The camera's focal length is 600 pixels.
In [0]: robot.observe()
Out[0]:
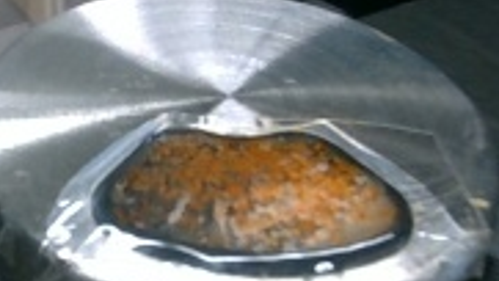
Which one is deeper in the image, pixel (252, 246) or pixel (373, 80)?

Pixel (373, 80), it's more distant.

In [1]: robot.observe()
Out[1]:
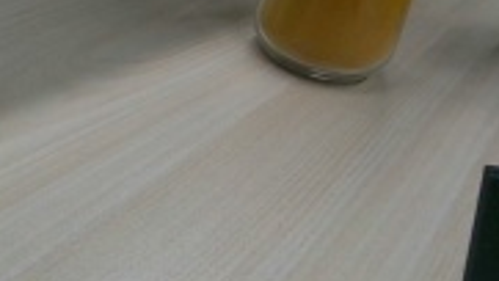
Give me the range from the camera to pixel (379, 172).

Around 0.294m.

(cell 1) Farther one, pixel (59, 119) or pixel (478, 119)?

Pixel (478, 119) is the more distant one.

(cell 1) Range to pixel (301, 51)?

About 0.350m.

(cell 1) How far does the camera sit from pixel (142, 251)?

I'd estimate 0.205m.

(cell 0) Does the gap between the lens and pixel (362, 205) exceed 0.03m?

Yes

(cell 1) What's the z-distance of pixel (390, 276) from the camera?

I'd say 0.232m.

